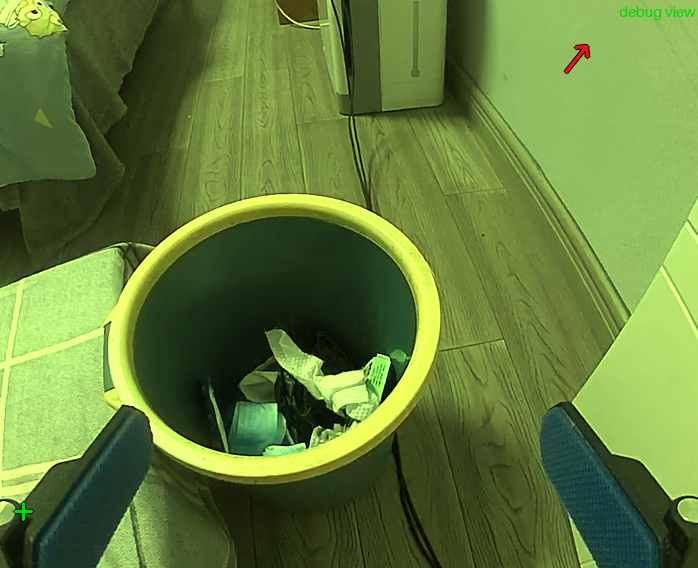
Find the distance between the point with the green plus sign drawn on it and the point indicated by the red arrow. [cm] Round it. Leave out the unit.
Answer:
69
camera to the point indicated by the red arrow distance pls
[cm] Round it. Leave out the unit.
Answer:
52
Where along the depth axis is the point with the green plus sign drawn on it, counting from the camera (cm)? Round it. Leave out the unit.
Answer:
6
